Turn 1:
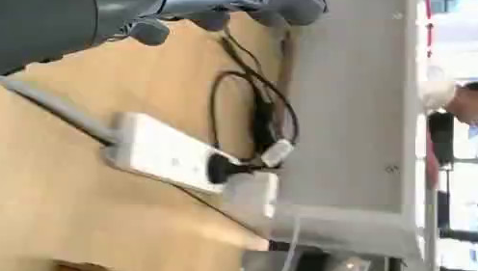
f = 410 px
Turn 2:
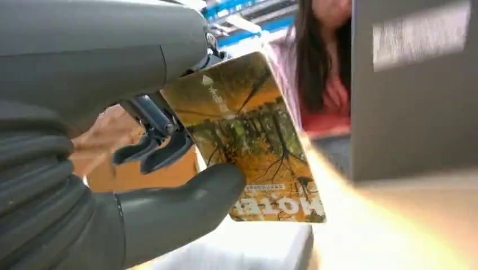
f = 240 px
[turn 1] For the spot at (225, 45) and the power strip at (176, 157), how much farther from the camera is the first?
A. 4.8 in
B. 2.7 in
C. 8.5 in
A.
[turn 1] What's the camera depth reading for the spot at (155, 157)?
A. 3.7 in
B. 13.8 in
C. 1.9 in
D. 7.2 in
B.
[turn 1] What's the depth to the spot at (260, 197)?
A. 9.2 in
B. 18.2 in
B.
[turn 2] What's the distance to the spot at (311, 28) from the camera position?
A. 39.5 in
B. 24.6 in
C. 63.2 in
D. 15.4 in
B.
